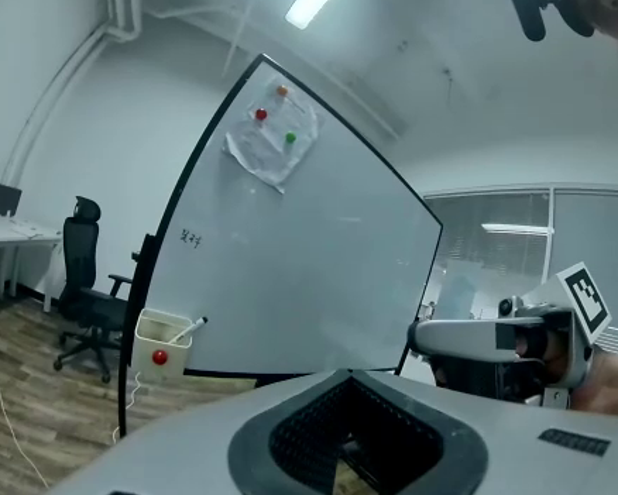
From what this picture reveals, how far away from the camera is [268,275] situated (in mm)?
608

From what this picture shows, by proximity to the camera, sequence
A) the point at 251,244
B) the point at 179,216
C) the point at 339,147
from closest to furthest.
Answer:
the point at 179,216
the point at 251,244
the point at 339,147

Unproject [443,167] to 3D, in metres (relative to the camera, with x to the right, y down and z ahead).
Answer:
(1.405, -0.901, 1.943)

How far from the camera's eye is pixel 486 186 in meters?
1.47

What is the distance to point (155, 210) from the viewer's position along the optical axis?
1998mm

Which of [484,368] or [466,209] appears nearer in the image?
[484,368]

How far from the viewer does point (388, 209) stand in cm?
84.6

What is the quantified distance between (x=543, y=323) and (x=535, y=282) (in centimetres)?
165.1

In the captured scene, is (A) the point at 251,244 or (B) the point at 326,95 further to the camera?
(B) the point at 326,95

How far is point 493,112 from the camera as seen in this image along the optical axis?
156.7 centimetres

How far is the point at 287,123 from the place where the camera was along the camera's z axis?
589 mm

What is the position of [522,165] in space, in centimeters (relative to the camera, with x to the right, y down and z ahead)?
(176.8, -76.2, 122.4)

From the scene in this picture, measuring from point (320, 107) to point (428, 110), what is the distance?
254.9 cm

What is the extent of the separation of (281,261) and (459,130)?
2552mm

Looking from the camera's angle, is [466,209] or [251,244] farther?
[466,209]

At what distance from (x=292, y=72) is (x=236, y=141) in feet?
8.44

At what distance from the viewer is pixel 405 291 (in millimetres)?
971

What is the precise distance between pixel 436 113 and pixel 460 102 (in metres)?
0.36

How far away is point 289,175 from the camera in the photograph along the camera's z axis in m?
0.61

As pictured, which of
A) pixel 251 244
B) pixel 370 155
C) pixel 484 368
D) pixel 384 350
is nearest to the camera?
pixel 484 368

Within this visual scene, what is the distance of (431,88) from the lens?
6.418ft

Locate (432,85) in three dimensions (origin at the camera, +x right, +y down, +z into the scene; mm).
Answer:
(1337, -1945, 1916)

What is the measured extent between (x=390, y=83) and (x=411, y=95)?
0.30m
